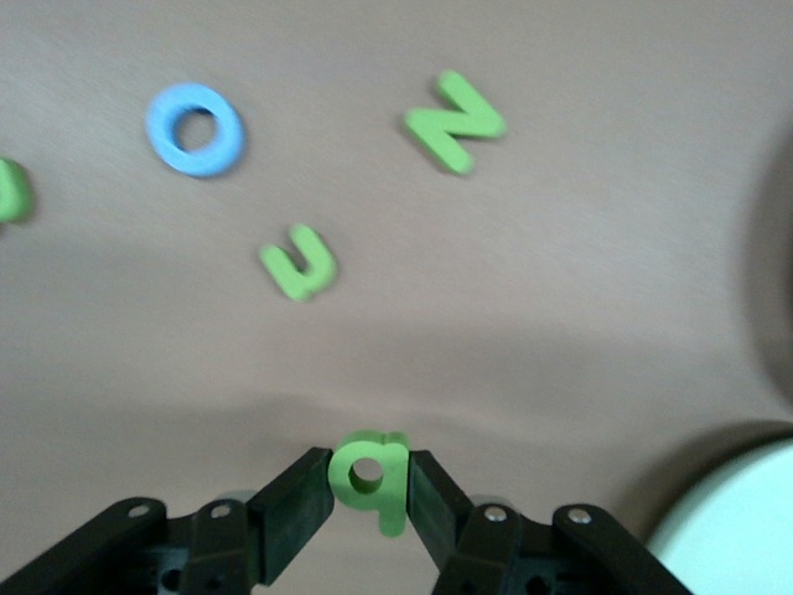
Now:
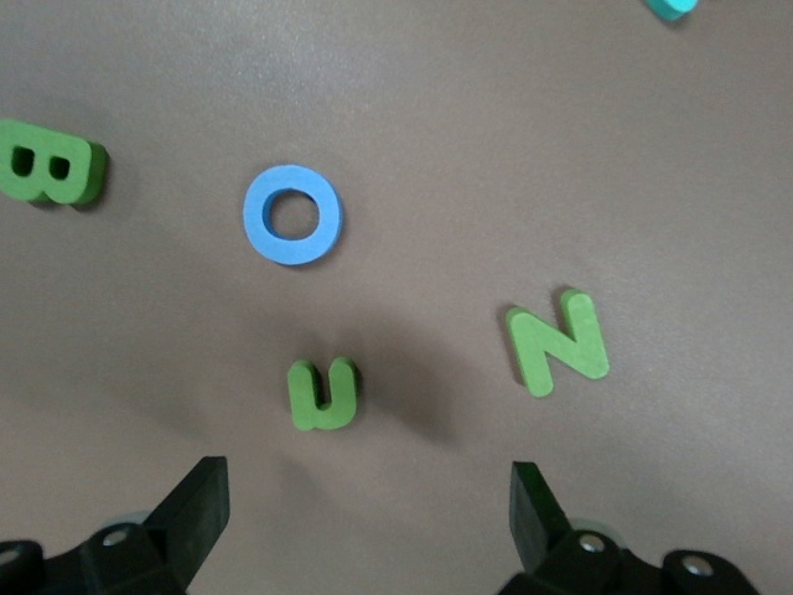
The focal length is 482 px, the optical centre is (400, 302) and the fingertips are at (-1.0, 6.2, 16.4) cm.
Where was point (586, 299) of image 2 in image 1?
[455, 76]
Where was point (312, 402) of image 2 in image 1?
[295, 271]
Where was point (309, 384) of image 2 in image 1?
[283, 259]
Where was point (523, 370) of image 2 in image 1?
[440, 156]
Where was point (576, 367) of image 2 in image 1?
[480, 134]
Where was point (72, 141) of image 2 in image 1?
out of view
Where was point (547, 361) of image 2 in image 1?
[454, 140]
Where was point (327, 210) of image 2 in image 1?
[222, 113]
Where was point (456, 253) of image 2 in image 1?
[340, 94]
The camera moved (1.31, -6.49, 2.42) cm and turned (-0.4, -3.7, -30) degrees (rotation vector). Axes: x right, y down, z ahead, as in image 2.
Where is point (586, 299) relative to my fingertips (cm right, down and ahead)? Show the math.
In image 1: (455, 76)
Lens distortion: small
Without the rotation = (455, 76) rotated by (0.4, 3.7, 30) degrees = (595, 135)
Parallax in y = 135 - 299 = -164 px
Pixels from centre = 135 - 302 = -167 px
Depth = (focal length * move down - pixels from centre * move ahead) / parallax = (482 * (-6.49) - (-167) * 2.42) / (-164) = (-3128.18 - (-404.14)) / (-164) = -2724.04 / (-164) = 16.6 cm
Right of the camera = (x - centre x) * depth / focal length = (586 - 400) * 16.6 / 482 = 6.4 cm
Down from the camera = (y - centre y) * depth / focal length = (299 - 302) * 16.6 / 482 = -0.1 cm
Offset = (right, down, depth) - fingertips = (6.4, -0.1, 16.6) - (-1.0, 6.2, 16.4) = (7.4, -6.3, 0.2) cm
Is that point where the fingertips would close? no
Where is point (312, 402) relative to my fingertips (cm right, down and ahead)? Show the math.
In image 1: (295, 271)
Lens distortion: small
Without the rotation = (295, 271) rotated by (0.4, 3.7, 30) degrees = (356, 228)
Parallax in y = 228 - 402 = -174 px
Pixels from centre = 228 - 302 = -74 px
Depth = (focal length * move down - pixels from centre * move ahead) / parallax = (482 * (-6.49) - (-74) * 2.42) / (-174) = (-3128.18 - (-179.08)) / (-174) = -2949.1 / (-174) = 16.9 cm
Right of the camera = (x - centre x) * depth / focal length = (312 - 400) * 16.9 / 482 = -3.1 cm
Down from the camera = (y - centre y) * depth / focal length = (402 - 302) * 16.9 / 482 = 3.5 cm
Offset = (right, down, depth) - fingertips = (-3.1, 3.5, 16.9) - (-1.0, 6.2, 16.4) = (-2.1, -2.7, 0.5) cm
Is that point where the fingertips would close? no
